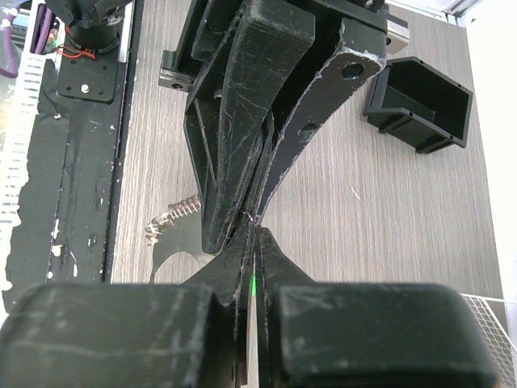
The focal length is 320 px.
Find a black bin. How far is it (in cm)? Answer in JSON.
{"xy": [421, 107], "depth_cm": 62.4}
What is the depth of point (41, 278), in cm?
38.0
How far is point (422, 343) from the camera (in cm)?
3.1
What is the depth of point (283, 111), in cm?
13.0
